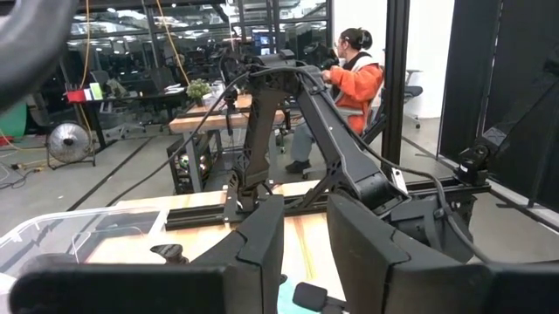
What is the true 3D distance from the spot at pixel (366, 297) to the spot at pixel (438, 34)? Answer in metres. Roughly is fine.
about 3.96 m

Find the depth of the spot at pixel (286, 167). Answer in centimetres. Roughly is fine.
about 277 cm

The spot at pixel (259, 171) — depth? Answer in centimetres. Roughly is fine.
about 66 cm

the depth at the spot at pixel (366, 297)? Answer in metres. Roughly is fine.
about 0.07 m

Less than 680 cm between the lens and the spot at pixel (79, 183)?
yes

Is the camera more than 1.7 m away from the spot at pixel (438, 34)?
yes

